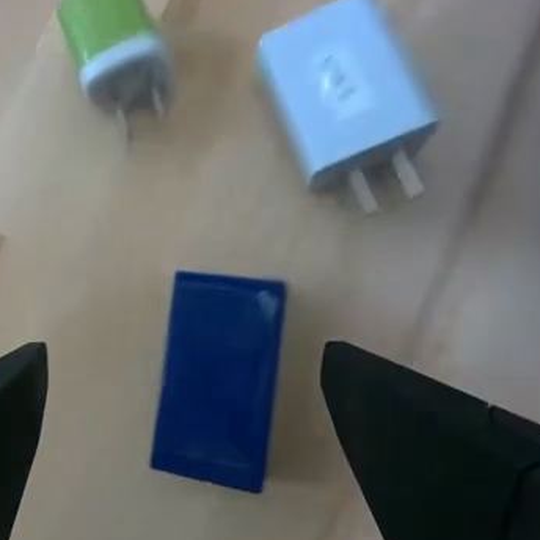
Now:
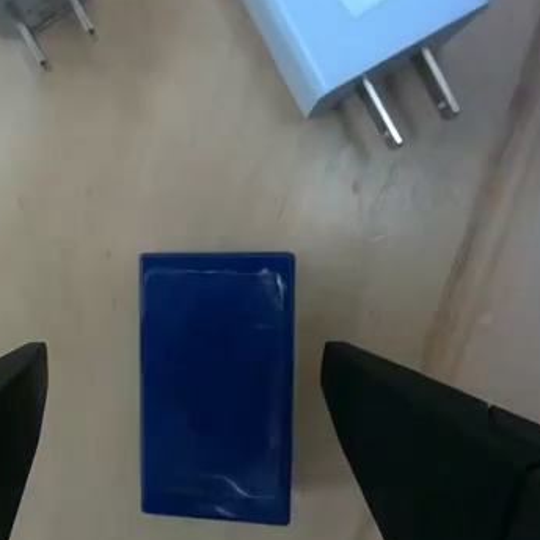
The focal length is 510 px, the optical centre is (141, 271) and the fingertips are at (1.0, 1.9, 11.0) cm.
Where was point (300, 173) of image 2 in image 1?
[305, 228]
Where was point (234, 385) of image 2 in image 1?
[231, 375]
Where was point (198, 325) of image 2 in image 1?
[209, 326]
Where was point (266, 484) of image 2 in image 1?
[246, 457]
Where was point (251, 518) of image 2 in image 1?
[232, 484]
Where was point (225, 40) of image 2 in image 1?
[259, 130]
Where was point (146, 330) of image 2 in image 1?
[173, 328]
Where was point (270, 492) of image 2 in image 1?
[248, 463]
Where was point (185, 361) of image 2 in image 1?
[197, 352]
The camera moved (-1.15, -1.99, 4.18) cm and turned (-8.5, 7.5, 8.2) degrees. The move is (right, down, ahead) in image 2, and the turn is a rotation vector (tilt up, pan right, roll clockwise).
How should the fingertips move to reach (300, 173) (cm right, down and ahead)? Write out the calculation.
Same point in image 1: (305, 228)
Lens distortion: small
Without the rotation = (305, 228) rotated by (8.5, -7.5, -8.2) degrees = (224, 135)
Disparity in x = 224 − 300 = -76 px
Pixels from centre = 224 − 141 = 83 px
Depth = (focal length × move right − pixels from centre × move ahead) ÷ disparity = (510 × (-1.15) − 83 × 4.18) ÷ (-76) = (-586.5 − 346.94) ÷ (-76) = -933.44 ÷ (-76) = 12.3 cm
Right of the camera = (x − centre x) × depth ÷ focal length = (300 − 141) × 12.3 ÷ 510 = 3.8 cm
Down from the camera = (y − centre y) × depth ÷ focal length = (173 − 271) × 12.3 ÷ 510 = -2.4 cm
Offset = (right, down, depth) − fingertips = (3.8, -2.4, 12.3) − (1.0, 1.9, 11.0) = (2.8, -4.3, 1.3) cm
If I closed now, would that point be between the fingertips? no
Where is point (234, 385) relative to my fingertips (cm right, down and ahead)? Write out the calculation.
Same point in image 1: (231, 375)
Lens distortion: small
Without the rotation = (231, 375) rotated by (8.5, -7.5, -8.2) degrees = (171, 288)
Disparity in y = 288 − 385 = -97 px
Pixels from centre = 288 − 271 = 17 px
Depth = (focal length × move down − pixels from centre × move ahead) ÷ disparity = (510 × (-1.99) − 17 × 4.18) ÷ (-97) = (-1014.9 − 71.06) ÷ (-97) = -1085.96 ÷ (-97) = 11.2 cm
Right of the camera = (x − centre x) × depth ÷ focal length = (234 − 141) × 11.2 ÷ 510 = 2.0 cm
Down from the camera = (y − centre y) × depth ÷ focal length = (385 − 271) × 11.2 ÷ 510 = 2.5 cm
Offset = (right, down, depth) − fingertips = (2.0, 2.5, 11.2) − (1.0, 1.9, 11.0) = (1.0, 0.6, 0.2) cm
If I closed now, would that point be between the fingertips? yes
